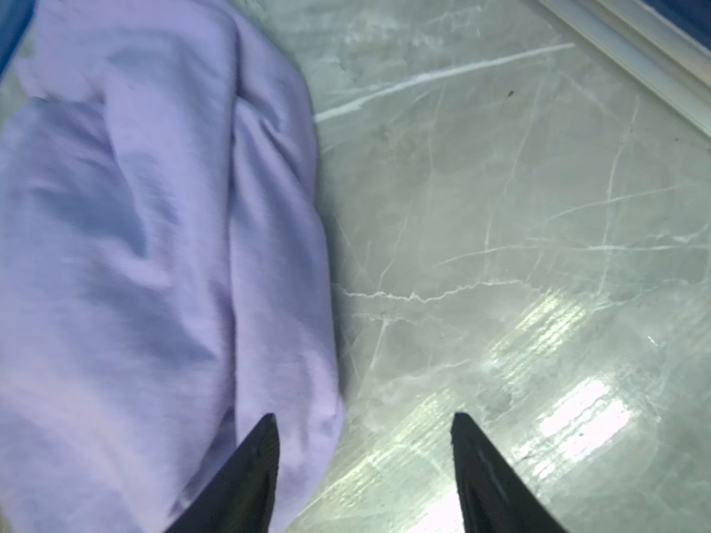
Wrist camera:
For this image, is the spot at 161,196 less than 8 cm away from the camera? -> Nope.
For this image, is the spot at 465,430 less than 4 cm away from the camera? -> Nope.
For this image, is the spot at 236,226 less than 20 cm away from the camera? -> Yep.
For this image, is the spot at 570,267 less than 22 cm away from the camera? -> Yep.
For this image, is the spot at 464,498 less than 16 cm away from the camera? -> Yep.
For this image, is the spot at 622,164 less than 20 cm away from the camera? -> Yep.
